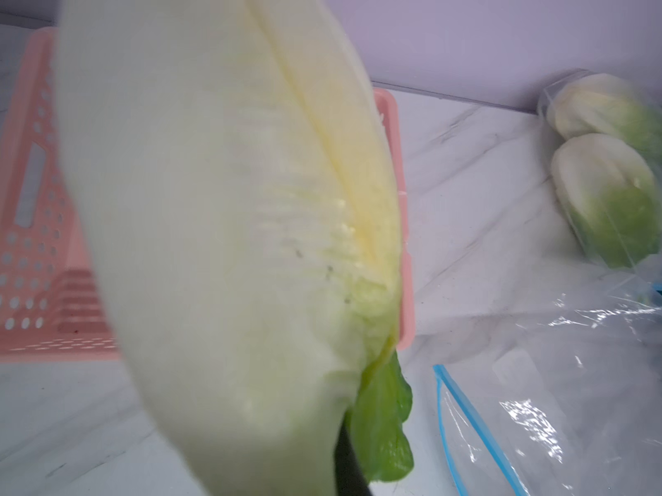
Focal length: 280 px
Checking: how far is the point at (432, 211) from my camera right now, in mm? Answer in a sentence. Measured from the camera, the point at (432, 211) is 400 millimetres away.
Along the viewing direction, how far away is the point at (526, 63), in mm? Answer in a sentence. The camera is separated from the point at (526, 63) by 436 millimetres.
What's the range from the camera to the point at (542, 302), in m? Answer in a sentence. Looking through the camera, the point at (542, 302) is about 0.423 metres away.
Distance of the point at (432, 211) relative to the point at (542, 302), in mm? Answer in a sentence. The vector from the point at (542, 302) to the point at (432, 211) has a length of 202 millimetres.
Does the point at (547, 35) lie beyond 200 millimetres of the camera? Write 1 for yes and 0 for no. 1
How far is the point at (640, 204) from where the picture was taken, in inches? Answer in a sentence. The z-distance from the camera to the point at (640, 204) is 15.1 inches.
